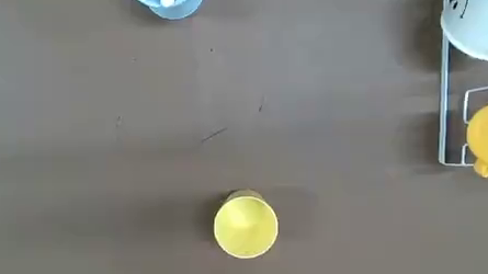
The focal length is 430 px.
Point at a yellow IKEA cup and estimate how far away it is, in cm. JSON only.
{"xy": [245, 224], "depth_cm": 53.4}
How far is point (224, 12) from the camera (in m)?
0.56
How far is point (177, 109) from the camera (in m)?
0.57
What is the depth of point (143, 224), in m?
0.59
